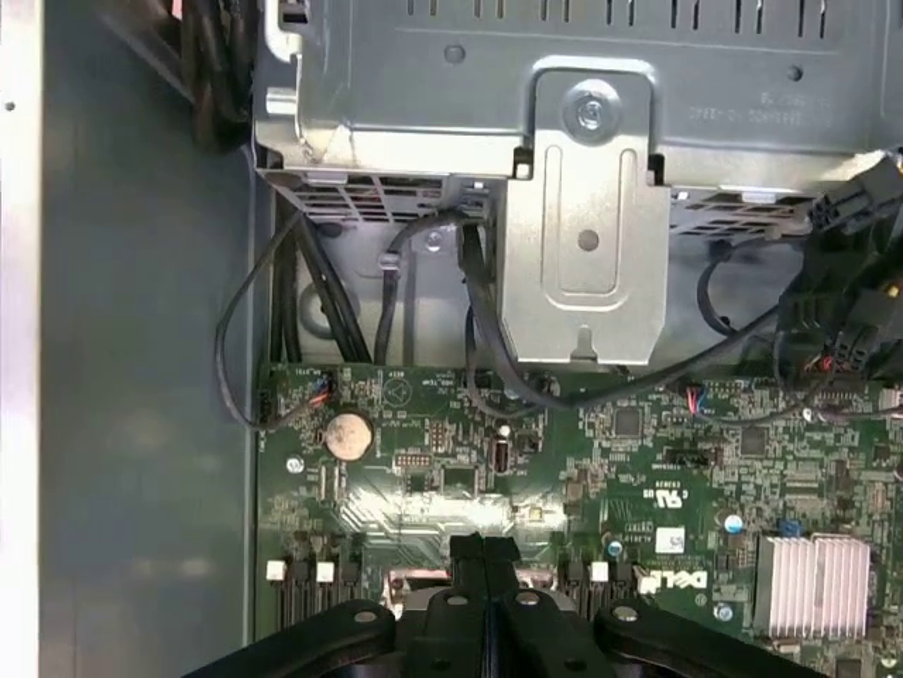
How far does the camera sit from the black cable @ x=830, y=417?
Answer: about 253 millimeters
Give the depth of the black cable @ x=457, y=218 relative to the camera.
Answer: about 203 millimeters
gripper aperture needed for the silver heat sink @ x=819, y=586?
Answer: about 49 millimeters
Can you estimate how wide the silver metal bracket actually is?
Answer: about 49 millimeters
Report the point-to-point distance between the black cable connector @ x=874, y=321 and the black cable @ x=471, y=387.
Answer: about 145 millimeters
